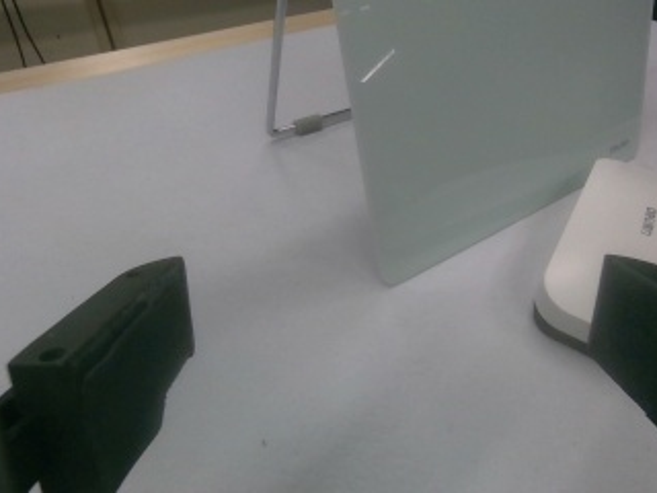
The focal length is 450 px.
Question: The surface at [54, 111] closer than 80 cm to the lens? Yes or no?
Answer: Yes

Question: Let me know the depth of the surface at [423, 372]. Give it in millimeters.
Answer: About 177 mm

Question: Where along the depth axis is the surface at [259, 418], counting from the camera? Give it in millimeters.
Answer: About 164 mm

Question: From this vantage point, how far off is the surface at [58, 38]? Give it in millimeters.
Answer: About 1230 mm

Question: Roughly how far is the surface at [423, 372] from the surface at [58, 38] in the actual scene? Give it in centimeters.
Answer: About 144.1 cm

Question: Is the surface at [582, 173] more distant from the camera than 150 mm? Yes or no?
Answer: Yes

